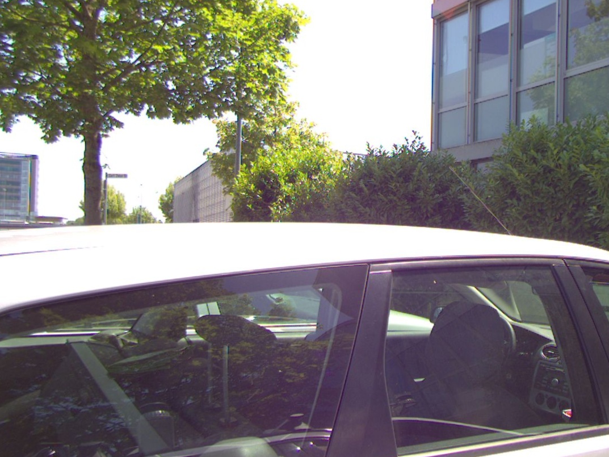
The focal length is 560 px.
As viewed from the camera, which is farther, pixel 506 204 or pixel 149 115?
pixel 149 115

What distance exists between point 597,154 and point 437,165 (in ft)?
13.5

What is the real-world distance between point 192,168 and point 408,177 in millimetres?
55070

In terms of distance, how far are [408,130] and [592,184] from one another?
17.3 ft

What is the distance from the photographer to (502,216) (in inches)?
293

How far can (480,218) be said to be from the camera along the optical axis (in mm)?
7684

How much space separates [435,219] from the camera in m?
8.96

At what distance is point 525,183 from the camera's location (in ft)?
23.2

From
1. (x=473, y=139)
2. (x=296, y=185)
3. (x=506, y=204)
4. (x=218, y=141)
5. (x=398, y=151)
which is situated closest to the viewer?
(x=506, y=204)

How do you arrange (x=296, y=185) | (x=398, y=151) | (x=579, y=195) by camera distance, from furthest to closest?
(x=296, y=185), (x=398, y=151), (x=579, y=195)

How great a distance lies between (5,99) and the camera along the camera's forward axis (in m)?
10.2

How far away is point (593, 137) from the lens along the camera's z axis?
20.7ft

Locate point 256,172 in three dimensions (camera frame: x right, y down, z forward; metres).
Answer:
(-1.12, -1.27, 13.46)

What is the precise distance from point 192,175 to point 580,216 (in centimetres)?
5828

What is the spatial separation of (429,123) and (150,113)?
6.60 meters

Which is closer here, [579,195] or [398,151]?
[579,195]

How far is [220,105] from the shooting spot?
9.64 metres

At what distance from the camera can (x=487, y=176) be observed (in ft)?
26.1

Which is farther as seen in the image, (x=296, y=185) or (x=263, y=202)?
(x=263, y=202)

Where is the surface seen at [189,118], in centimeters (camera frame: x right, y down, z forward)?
(-237, -219, 1196)

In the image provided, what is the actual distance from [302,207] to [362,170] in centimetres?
238

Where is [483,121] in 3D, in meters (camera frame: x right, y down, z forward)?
(4.10, -2.36, 12.51)

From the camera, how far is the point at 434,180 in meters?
9.39
